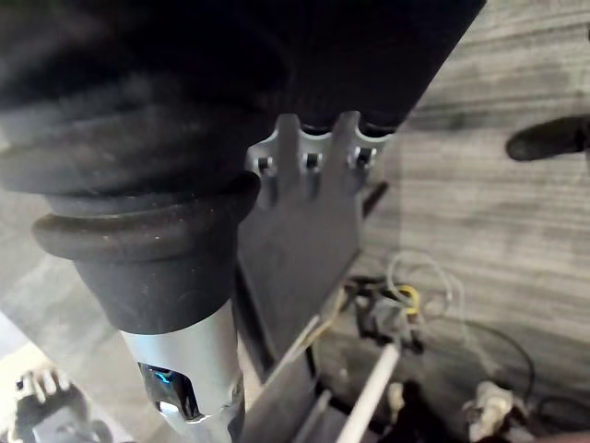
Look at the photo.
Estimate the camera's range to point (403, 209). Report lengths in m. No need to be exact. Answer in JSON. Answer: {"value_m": 0.77}
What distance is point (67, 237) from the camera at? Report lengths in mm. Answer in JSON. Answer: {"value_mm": 54}
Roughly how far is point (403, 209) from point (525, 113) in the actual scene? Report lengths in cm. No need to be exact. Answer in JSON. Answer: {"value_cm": 33}
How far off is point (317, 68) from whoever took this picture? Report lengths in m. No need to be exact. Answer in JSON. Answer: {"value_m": 0.06}
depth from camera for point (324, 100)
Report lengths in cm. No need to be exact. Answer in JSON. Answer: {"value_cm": 8}
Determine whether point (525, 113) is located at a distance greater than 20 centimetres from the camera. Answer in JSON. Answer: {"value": true}
